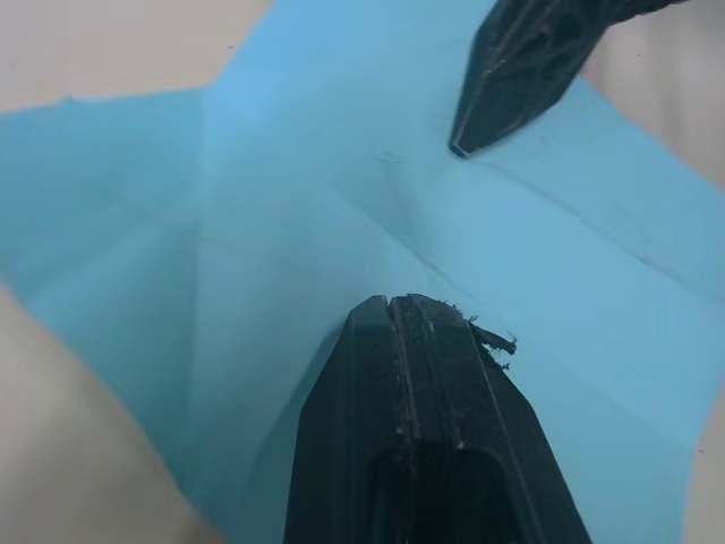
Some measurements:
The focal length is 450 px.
Prompt: distance from camera to point (373, 255)? (Unit: inches) A rough figure will do.
Response: From where the picture was taken, point (373, 255) is about 4 in away.

Prompt: If you measured straight from point (373, 255) to point (244, 426) with a ruler, what would you get? (Unit: inches) A rough figure will do.
Response: distance from point (373, 255) to point (244, 426) is roughly 2 in

Prompt: I want to know how far point (244, 426) is from the camera. (Unit: inches) A rough figure will do.
Response: The scene depth at point (244, 426) is 3 in.

Prompt: I'd like the distance from the camera to point (300, 333). (Unit: inches) A rough figure will do.
Response: The z-distance from the camera to point (300, 333) is 3 in.

Prompt: Do you think point (391, 183) or point (245, 400) is closer to the camera?
Response: Measured from the camera, the closer of point (391, 183) and point (245, 400) is point (245, 400).

Prompt: Of point (629, 258) and point (290, 246), which has the smaller depth?
Response: Of point (629, 258) and point (290, 246), nearest the camera position is point (290, 246).

Prompt: What's the spatial distance between point (391, 183) and point (300, 333)? (Unit: inches) A rough figure will do.
Response: Point (391, 183) and point (300, 333) sit about 2 in from each other.

